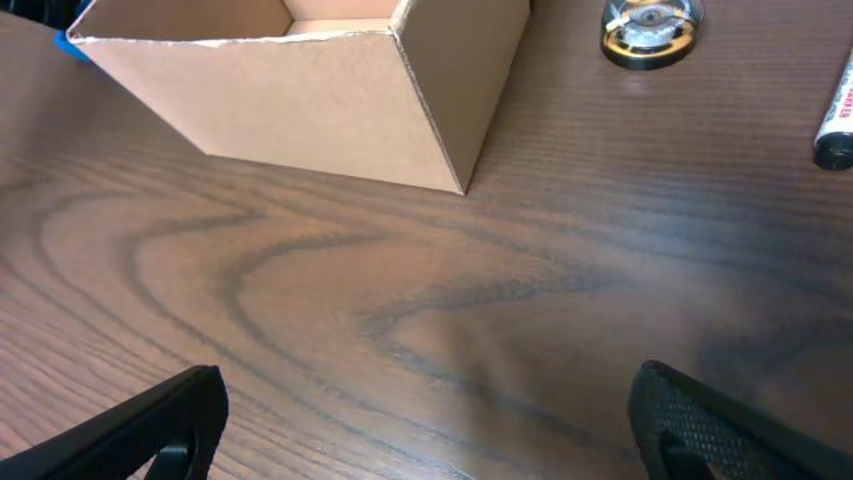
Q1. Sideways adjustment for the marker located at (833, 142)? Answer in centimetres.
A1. right: 15.8

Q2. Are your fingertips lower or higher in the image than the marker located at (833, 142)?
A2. lower

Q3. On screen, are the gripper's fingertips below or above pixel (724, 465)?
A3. above

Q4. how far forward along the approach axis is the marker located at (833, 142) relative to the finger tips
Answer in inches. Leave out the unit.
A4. 3.8

